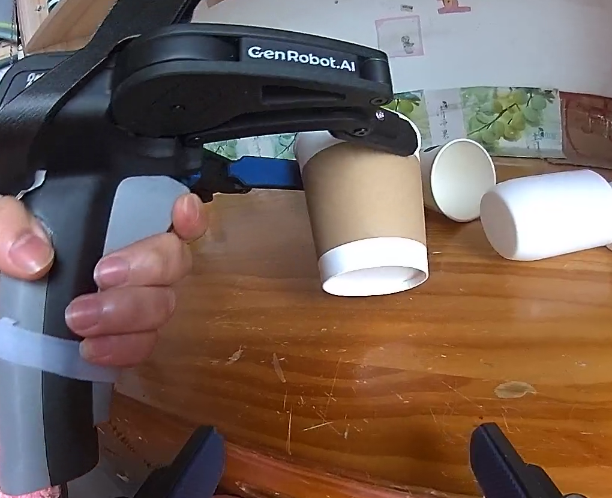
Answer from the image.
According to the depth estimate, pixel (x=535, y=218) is 19.4 cm from the camera.
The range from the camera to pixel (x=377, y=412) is 14.7 cm.
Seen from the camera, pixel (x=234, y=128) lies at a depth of 12.3 cm.
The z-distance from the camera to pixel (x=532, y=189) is 20.5 cm.
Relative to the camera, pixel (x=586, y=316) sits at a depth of 16.0 cm.
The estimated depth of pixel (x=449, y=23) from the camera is 46.5 cm.
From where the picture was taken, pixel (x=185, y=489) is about 7.6 cm away.
